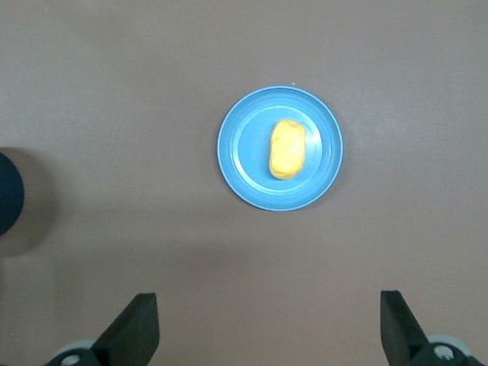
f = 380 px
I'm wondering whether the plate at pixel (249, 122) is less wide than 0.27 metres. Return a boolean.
True

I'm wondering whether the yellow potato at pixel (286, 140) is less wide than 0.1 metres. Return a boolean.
True

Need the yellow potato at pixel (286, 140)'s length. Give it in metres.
About 0.089 metres.

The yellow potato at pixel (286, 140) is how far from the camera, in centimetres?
About 56.7 centimetres.

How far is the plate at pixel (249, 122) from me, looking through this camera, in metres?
About 0.609 metres.

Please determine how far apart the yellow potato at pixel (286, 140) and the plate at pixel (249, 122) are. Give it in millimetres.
About 79 millimetres.

